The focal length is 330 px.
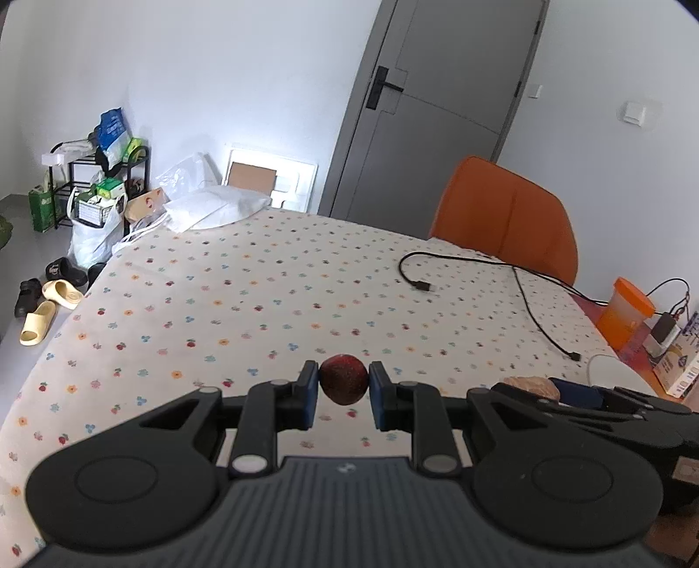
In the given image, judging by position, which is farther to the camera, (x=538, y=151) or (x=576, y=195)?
(x=538, y=151)

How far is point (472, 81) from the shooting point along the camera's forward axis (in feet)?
4.45

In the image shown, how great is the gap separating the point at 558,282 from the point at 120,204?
170.8 cm

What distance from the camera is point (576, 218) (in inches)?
40.60

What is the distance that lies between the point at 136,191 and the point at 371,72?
137.0 cm

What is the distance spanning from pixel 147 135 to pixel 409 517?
1.94m

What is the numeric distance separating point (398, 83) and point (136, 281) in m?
1.57

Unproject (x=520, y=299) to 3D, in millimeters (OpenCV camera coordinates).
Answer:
(275, 11, 461)

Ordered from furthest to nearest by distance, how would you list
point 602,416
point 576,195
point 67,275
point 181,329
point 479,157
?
point 67,275, point 576,195, point 479,157, point 181,329, point 602,416

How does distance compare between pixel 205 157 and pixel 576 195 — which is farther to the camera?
pixel 205 157

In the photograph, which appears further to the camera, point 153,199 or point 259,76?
point 153,199

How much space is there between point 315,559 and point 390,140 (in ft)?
5.66

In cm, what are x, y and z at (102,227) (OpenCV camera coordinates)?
(-111.6, -29.5, 116.8)

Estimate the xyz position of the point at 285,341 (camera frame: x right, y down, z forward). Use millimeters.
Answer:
(-48, 40, 259)

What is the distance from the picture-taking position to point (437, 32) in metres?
1.20

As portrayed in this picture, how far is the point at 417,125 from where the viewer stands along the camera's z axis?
4.912 ft

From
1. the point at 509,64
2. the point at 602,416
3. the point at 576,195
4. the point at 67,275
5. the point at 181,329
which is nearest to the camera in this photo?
the point at 602,416

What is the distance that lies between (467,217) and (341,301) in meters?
0.50

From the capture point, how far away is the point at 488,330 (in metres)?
0.36

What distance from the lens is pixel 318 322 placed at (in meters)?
0.29

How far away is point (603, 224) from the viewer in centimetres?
89.2

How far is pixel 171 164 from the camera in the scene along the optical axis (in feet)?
4.91

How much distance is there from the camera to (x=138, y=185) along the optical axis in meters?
1.46
